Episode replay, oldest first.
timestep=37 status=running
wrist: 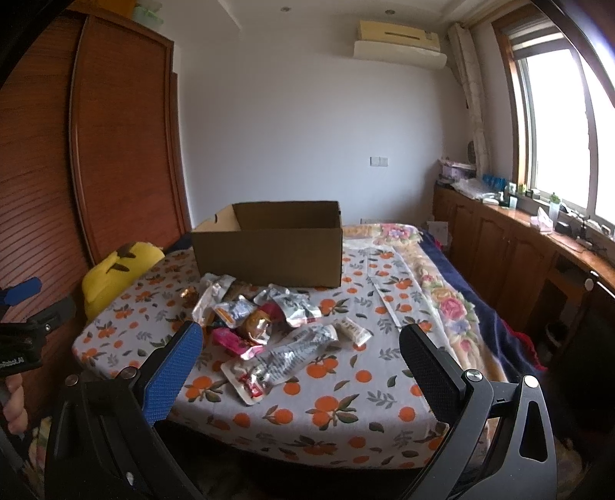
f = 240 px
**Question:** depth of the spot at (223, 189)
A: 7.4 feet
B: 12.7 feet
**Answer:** A

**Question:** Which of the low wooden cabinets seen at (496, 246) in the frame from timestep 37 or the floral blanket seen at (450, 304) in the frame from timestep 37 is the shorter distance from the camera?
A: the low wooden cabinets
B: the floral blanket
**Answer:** B

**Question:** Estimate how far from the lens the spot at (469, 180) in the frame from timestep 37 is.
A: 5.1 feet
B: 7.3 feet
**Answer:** A

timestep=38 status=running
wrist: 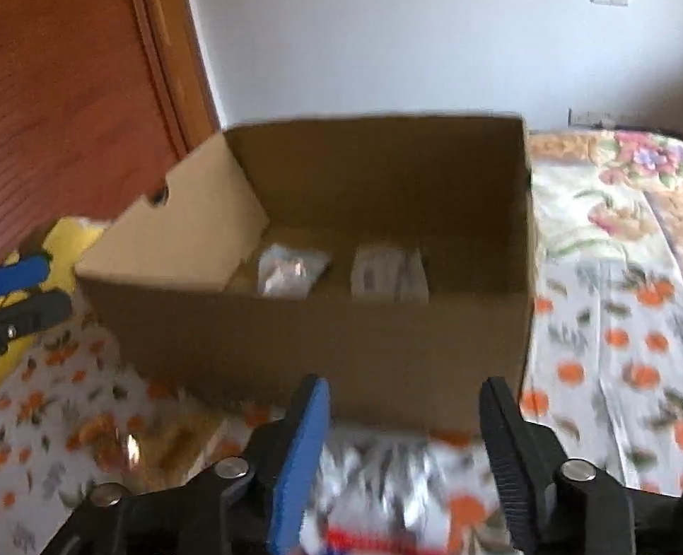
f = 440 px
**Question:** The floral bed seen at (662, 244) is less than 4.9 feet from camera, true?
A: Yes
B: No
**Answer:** A

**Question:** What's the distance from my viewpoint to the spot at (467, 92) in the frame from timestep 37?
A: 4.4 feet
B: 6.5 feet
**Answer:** A

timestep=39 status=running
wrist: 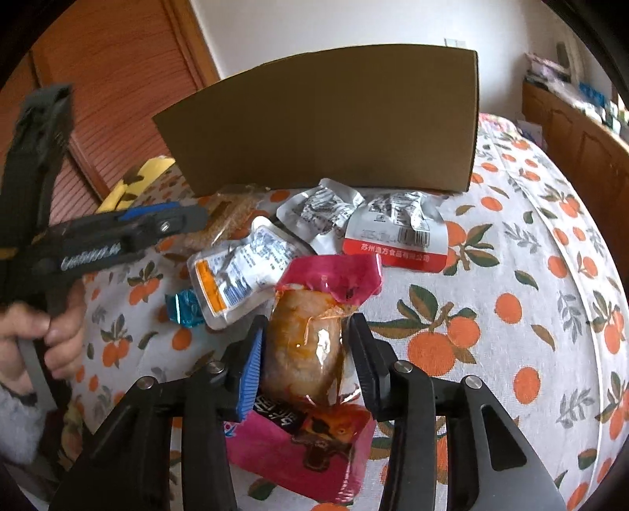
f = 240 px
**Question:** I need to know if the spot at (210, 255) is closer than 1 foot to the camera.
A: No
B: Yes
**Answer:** B

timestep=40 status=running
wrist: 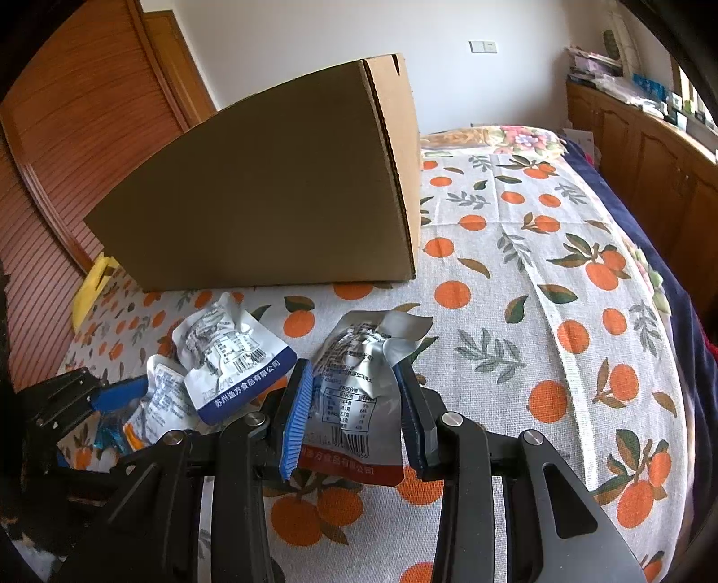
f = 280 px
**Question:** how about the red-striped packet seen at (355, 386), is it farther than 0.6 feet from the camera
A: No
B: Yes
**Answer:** A

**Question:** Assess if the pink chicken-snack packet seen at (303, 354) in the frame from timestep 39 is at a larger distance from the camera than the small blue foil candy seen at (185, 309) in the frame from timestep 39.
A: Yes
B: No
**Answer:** B

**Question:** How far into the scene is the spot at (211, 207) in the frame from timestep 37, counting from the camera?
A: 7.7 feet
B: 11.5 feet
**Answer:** A

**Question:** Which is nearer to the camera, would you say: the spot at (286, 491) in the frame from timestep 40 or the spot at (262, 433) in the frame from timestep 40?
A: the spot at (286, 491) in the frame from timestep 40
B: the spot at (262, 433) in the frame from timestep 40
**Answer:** B

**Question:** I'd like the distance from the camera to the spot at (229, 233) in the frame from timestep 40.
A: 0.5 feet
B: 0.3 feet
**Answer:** A

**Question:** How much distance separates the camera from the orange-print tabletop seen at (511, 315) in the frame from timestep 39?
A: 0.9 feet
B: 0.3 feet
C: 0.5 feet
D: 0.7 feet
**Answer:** B

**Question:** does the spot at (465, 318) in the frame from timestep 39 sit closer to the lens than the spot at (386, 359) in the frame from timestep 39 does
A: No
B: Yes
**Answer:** A

